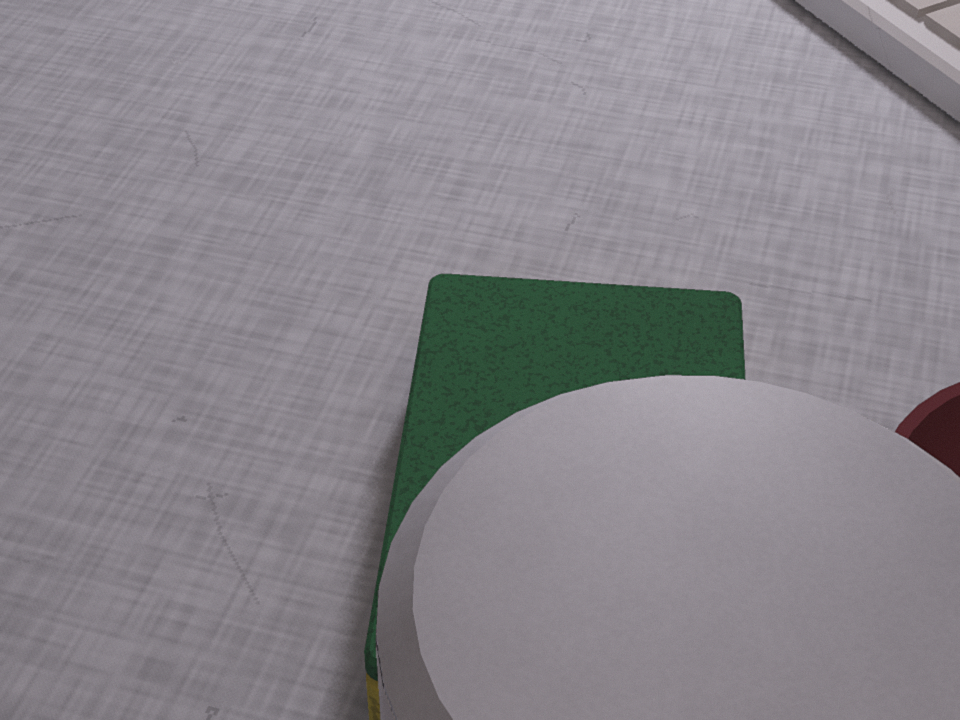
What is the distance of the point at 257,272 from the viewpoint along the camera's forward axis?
373mm

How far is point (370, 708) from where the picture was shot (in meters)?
0.272

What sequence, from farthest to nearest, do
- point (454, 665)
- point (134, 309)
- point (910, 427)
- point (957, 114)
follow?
point (957, 114) → point (134, 309) → point (910, 427) → point (454, 665)

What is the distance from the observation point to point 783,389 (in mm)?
188

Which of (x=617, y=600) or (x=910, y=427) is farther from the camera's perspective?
(x=910, y=427)

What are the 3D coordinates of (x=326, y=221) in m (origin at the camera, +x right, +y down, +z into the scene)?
(-0.039, -0.035, 0.388)

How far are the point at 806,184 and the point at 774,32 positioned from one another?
0.074m

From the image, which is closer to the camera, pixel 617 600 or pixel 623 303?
pixel 617 600

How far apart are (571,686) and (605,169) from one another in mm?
262

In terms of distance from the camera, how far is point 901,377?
0.348 meters

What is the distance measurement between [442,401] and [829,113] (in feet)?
0.570

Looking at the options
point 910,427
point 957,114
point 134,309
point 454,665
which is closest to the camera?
point 454,665

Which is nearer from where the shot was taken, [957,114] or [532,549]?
[532,549]

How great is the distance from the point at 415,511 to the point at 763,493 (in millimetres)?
40

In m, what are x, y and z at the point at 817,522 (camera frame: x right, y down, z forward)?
(0.038, 0.018, 0.173)

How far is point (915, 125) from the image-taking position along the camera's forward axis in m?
0.420

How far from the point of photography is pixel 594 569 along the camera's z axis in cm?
16.7

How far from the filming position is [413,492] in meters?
0.289

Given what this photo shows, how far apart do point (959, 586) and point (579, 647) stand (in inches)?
1.66

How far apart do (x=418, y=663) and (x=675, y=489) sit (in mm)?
37

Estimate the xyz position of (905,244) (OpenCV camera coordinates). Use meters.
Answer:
(0.105, -0.029, 0.383)

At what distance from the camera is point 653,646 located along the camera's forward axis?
0.160 metres

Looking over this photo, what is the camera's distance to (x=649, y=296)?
1.082ft
